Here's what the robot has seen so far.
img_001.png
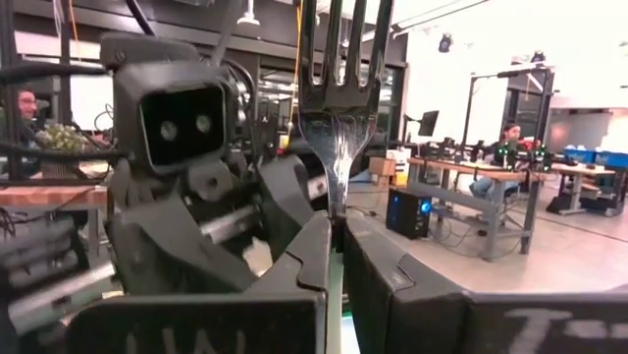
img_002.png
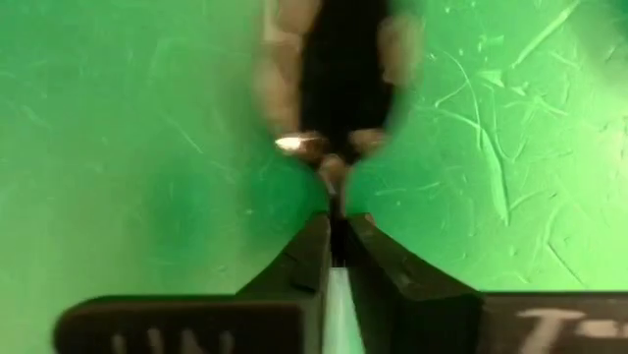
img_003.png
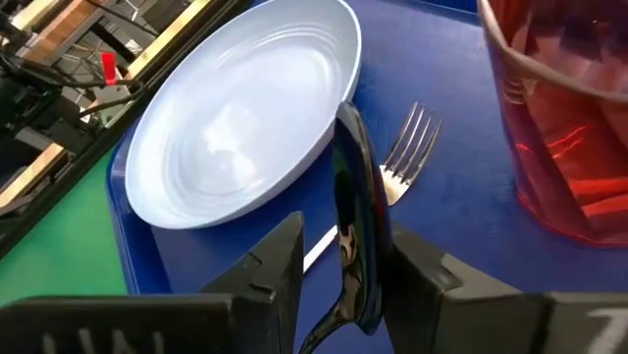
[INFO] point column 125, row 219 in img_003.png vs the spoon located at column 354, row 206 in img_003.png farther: point column 125, row 219 in img_003.png
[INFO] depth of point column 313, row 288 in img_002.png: 0.06m
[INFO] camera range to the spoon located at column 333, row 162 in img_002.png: 0.10m
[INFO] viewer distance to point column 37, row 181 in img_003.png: 0.42m
